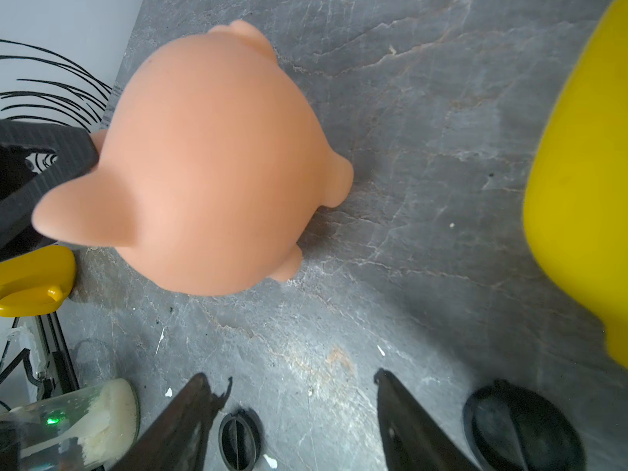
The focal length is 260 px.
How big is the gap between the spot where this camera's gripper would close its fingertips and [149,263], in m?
0.071

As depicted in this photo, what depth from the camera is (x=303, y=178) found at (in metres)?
0.108

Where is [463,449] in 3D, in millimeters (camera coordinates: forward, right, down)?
(126, 67, 90)

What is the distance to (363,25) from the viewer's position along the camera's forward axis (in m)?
0.178

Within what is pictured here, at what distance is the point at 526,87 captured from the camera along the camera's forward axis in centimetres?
13.2

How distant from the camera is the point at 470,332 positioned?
13.0 cm

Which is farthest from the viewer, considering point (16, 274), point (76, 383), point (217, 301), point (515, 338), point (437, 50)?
point (76, 383)

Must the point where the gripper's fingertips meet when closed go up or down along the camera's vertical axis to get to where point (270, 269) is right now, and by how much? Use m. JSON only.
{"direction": "up", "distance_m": 0.035}

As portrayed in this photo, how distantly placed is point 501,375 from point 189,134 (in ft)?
0.518

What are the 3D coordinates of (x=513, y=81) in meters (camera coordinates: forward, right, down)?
(0.135, 0.095, -0.069)

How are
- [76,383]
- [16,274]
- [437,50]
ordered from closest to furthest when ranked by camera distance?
[437,50] → [16,274] → [76,383]

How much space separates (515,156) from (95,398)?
357mm

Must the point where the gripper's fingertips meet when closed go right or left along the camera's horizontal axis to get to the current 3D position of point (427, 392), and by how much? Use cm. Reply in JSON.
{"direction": "right", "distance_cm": 6.3}

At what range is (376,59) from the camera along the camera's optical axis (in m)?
0.171

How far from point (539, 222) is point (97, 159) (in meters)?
0.170

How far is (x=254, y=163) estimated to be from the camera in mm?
94

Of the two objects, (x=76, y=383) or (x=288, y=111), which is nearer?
(x=288, y=111)

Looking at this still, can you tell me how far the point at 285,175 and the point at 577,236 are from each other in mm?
82

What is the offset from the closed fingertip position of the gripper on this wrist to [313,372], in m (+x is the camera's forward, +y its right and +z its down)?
(0.069, 0.007, 0.029)

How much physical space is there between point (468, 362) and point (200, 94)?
15.5cm

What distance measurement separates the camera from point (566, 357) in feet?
0.378

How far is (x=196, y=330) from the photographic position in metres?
0.220

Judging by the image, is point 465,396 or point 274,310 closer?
point 465,396

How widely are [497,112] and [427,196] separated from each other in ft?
0.156

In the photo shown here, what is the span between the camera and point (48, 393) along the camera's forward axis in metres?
0.320

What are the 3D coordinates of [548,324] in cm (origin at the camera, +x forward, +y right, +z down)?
(11.9, 9.6, 3.4)

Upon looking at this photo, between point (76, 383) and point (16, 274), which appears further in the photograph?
point (76, 383)
